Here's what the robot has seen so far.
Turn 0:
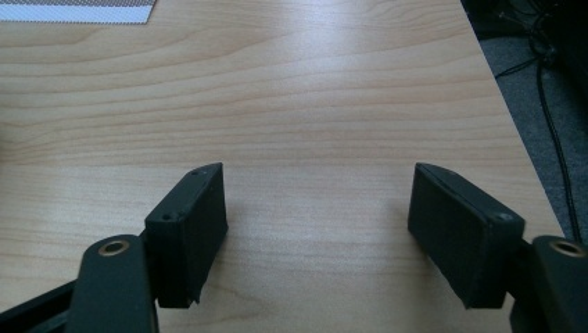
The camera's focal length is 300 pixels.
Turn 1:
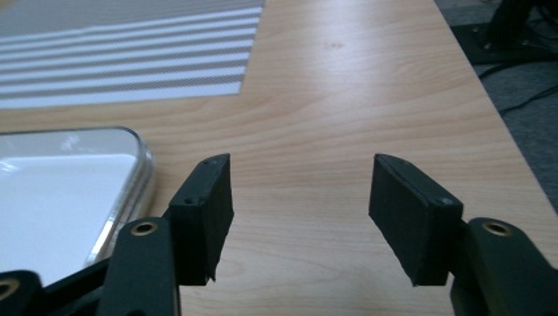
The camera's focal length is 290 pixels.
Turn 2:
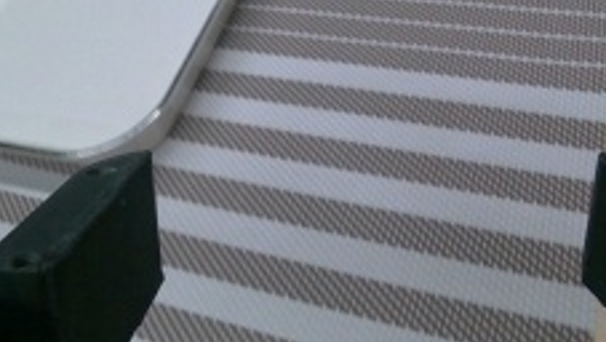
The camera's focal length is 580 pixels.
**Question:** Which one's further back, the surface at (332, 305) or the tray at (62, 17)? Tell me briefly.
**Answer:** The tray at (62, 17), by depth.

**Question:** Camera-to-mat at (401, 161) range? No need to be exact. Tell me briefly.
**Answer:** About 185 mm.

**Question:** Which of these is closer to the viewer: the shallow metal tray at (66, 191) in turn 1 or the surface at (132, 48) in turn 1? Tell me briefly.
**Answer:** the shallow metal tray at (66, 191) in turn 1

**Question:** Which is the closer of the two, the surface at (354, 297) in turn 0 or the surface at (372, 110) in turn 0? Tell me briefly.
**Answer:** The surface at (354, 297) in turn 0 is nearer.

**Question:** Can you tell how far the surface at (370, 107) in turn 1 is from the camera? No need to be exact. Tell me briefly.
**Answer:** That's 198 mm.

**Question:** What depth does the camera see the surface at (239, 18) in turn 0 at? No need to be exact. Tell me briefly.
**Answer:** Close to 164 mm.

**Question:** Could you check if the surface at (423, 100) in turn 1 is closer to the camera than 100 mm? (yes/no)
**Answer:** No

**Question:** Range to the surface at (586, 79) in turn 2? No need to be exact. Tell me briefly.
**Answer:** Roughly 187 mm from the viewpoint.

